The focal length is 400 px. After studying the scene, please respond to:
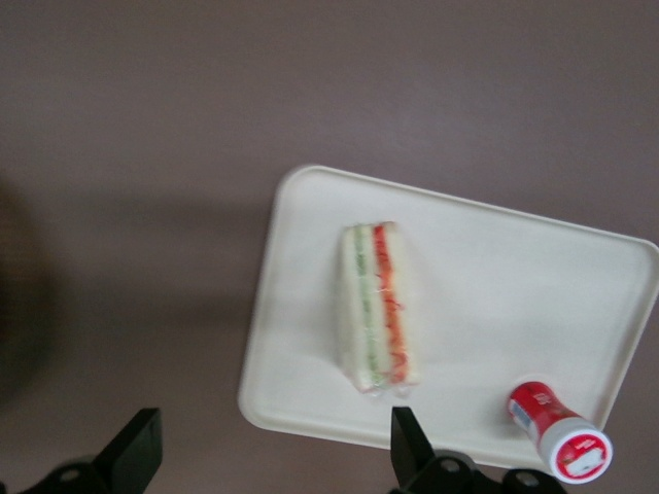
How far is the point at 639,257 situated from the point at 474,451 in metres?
0.26

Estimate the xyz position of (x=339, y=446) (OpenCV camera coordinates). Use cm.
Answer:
(0.7, 20.3, 41.5)

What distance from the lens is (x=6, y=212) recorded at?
35.5 centimetres

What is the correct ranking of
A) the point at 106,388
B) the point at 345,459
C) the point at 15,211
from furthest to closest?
1. the point at 345,459
2. the point at 106,388
3. the point at 15,211

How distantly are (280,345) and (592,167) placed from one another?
335mm

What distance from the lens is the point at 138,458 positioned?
0.13m

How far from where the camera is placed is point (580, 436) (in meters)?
0.32

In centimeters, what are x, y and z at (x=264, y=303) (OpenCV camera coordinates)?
(-6.4, 4.8, 37.7)

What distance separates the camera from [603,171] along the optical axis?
1.197 feet

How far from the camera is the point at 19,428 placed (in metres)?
0.40

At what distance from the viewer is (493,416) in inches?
16.26

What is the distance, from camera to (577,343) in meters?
0.40

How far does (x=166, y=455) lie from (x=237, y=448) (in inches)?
2.90

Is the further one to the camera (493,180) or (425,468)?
(493,180)

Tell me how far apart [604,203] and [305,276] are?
0.946 feet

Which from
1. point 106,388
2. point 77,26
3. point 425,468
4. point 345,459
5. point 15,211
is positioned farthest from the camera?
point 345,459

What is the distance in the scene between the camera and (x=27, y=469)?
1.338 feet

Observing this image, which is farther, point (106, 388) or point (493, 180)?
point (106, 388)

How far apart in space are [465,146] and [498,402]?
0.26 meters

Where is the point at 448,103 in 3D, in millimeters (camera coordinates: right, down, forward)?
(102, -130, 348)

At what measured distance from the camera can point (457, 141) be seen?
355 mm

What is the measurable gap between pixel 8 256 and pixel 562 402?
559mm

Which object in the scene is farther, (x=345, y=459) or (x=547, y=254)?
(x=345, y=459)
